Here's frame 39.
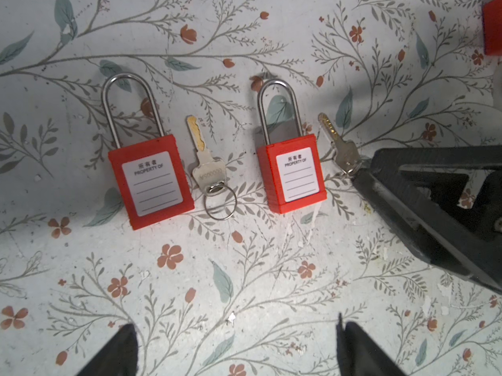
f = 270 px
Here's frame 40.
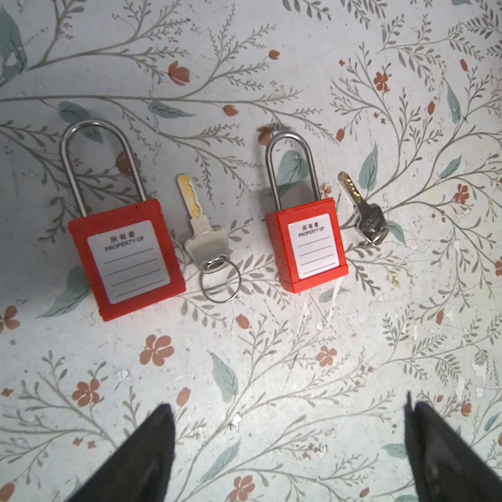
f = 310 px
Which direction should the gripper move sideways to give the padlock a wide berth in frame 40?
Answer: Right
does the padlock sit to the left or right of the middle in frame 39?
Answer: Left
